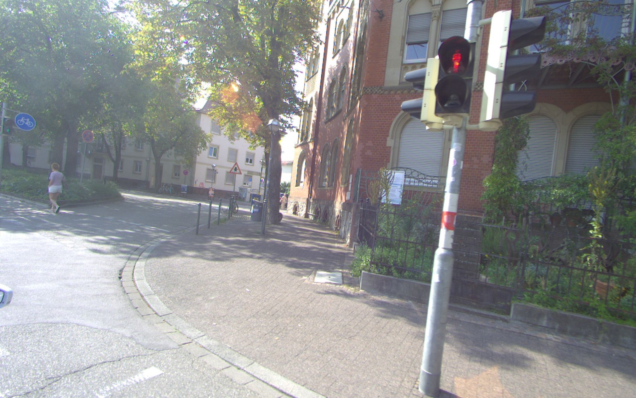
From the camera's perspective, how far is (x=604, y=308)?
416 cm

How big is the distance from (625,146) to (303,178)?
18450mm

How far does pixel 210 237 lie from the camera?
32.6ft

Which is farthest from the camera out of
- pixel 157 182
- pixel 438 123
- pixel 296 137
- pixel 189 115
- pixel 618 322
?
pixel 157 182

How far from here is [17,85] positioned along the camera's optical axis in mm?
16562

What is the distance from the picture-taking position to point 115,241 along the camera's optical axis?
7.68 m

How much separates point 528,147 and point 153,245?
9469mm

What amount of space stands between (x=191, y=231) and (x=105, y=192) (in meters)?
11.3

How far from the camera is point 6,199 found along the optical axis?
45.3ft

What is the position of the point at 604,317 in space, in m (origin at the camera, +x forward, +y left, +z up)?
(4.22, -3.68, -1.36)

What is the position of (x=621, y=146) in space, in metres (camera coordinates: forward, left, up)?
(6.69, -6.19, 1.20)

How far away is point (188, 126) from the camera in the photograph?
114ft

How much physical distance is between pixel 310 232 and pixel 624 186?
30.0 feet

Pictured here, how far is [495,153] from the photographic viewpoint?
819 cm

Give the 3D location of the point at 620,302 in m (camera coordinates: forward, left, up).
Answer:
(4.86, -4.48, -1.35)

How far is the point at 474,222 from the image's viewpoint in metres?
4.86

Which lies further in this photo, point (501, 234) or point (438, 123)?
point (501, 234)

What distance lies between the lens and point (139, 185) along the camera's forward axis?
44.4 metres

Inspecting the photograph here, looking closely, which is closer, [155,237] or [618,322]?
[618,322]

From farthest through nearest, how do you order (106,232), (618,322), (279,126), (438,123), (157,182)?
(157,182), (279,126), (106,232), (618,322), (438,123)

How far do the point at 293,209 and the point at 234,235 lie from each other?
1434cm

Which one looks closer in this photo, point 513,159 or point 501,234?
point 501,234

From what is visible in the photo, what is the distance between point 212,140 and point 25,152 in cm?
2379
